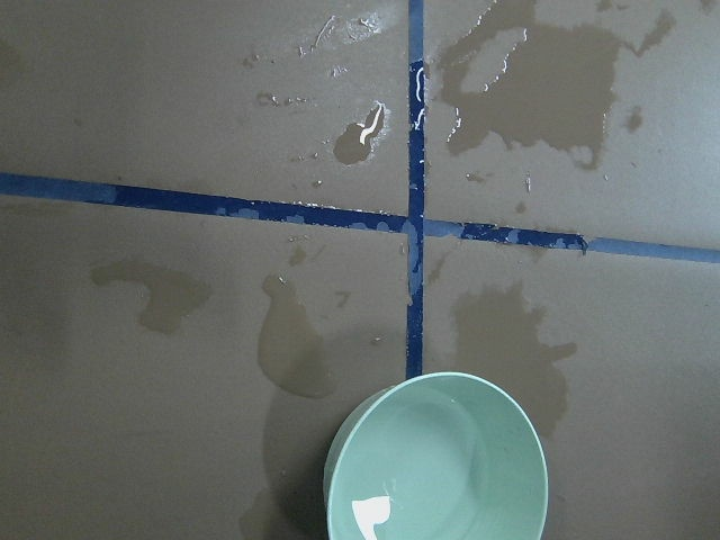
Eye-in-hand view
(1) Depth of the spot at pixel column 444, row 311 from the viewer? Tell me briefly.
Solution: Estimated at 309 mm.
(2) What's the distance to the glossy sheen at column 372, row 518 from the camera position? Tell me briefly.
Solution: The camera is 277 mm from the glossy sheen at column 372, row 518.
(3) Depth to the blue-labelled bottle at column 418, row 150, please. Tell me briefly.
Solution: I can't find the blue-labelled bottle in this picture.
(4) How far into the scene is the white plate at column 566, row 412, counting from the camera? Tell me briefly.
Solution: This image doesn't seem to have a white plate in it.
